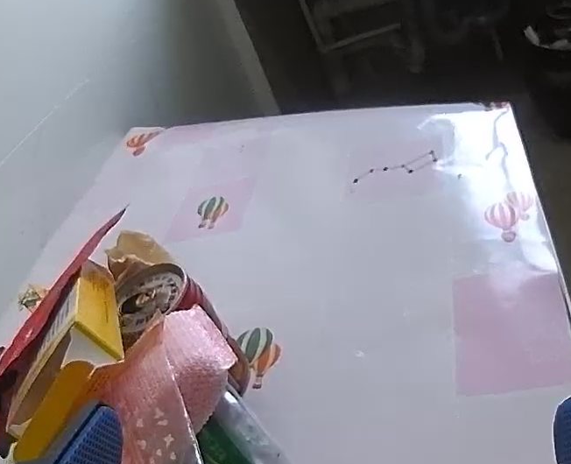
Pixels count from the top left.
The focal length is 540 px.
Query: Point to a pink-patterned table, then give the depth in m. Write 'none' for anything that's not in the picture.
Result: (414, 278), 0.38 m
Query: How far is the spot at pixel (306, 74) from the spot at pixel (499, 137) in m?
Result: 1.20 m
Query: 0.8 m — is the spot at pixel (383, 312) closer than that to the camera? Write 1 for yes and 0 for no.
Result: 1
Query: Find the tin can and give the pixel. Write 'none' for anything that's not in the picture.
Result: (151, 296)
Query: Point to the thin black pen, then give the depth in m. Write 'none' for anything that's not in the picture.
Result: none
